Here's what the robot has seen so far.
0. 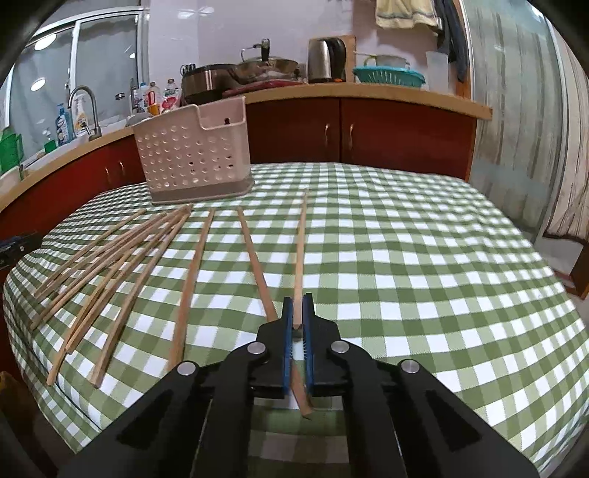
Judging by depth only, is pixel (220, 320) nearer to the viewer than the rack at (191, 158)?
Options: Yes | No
Yes
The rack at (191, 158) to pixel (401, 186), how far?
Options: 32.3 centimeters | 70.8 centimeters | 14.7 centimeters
32.3 centimeters
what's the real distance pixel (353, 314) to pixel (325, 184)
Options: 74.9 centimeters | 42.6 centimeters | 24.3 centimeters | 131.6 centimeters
24.3 centimeters
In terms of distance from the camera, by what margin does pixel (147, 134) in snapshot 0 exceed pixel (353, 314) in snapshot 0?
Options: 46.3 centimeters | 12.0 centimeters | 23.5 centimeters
12.0 centimeters
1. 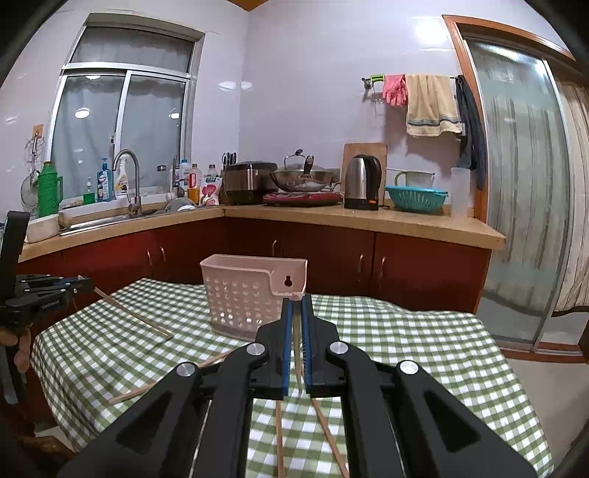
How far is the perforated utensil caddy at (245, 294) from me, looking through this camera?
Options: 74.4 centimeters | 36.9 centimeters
36.9 centimeters
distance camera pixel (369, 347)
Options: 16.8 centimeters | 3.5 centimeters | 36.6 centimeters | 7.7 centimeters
36.6 centimeters
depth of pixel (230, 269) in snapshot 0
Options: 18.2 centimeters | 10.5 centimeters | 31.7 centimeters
18.2 centimeters
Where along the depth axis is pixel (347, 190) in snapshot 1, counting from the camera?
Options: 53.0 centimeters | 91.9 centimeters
91.9 centimeters
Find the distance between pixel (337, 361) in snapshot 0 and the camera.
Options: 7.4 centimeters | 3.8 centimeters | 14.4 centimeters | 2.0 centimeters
7.4 centimeters
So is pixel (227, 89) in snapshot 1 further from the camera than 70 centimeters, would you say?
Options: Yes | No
Yes
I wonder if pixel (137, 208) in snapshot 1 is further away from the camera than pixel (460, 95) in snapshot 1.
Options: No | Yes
Yes
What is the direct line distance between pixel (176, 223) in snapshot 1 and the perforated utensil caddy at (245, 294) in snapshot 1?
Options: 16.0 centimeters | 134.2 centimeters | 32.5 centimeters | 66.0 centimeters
66.0 centimeters
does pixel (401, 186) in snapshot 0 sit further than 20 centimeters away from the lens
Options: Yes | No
Yes
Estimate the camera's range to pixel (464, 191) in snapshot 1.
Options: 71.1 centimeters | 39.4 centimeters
71.1 centimeters
